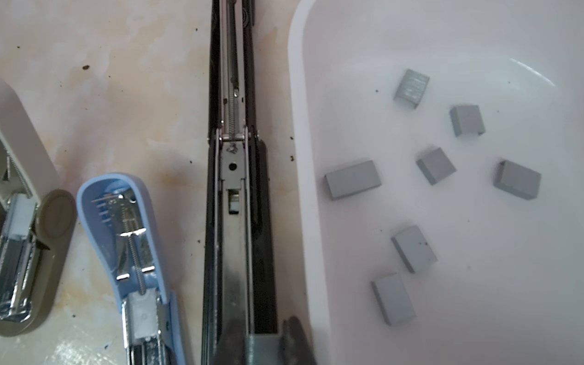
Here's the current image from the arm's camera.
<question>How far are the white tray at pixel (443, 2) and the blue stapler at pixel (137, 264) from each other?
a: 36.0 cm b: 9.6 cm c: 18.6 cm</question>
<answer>c: 18.6 cm</answer>
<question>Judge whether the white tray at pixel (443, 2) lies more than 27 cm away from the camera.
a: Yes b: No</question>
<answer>b: No</answer>
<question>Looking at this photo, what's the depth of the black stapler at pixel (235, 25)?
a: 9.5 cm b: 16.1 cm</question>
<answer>b: 16.1 cm</answer>
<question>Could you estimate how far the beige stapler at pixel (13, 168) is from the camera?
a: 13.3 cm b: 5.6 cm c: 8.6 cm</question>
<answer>a: 13.3 cm</answer>
